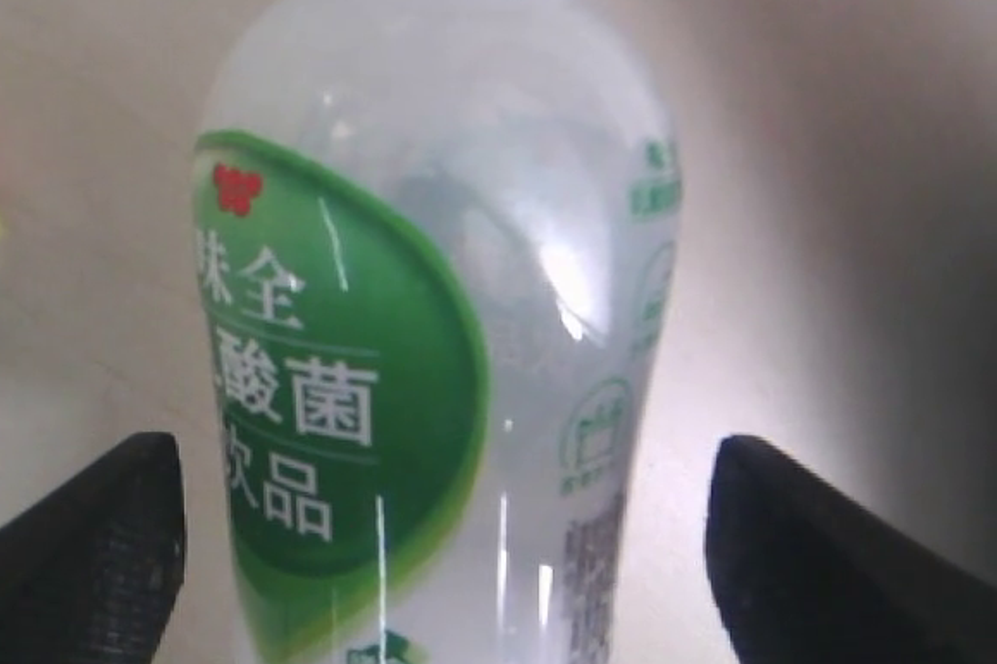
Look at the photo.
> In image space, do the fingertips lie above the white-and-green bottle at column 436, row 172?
nope
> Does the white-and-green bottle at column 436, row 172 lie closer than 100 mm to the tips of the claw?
yep
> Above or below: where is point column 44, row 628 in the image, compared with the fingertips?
below
